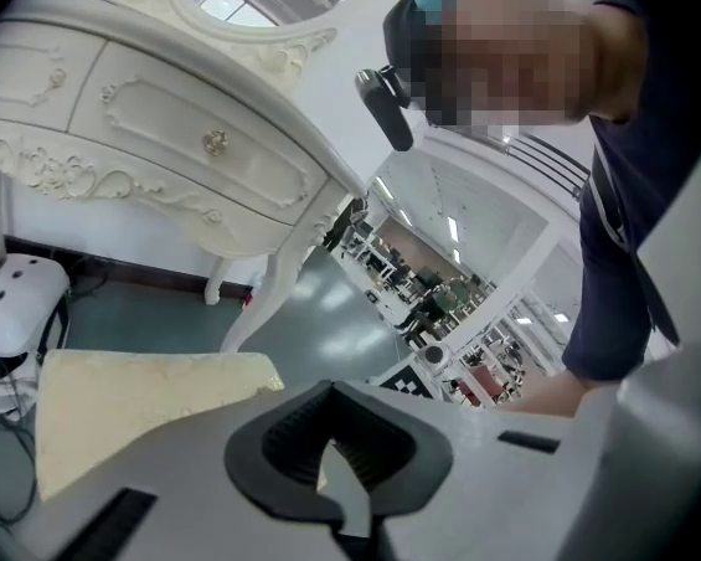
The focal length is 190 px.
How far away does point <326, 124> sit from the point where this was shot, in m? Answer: 0.566
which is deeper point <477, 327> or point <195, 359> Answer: point <477, 327>
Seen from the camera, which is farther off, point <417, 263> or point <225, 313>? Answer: point <417, 263>
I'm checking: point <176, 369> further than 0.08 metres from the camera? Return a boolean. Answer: True
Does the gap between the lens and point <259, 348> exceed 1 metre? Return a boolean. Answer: False
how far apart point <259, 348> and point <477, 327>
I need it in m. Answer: 2.199
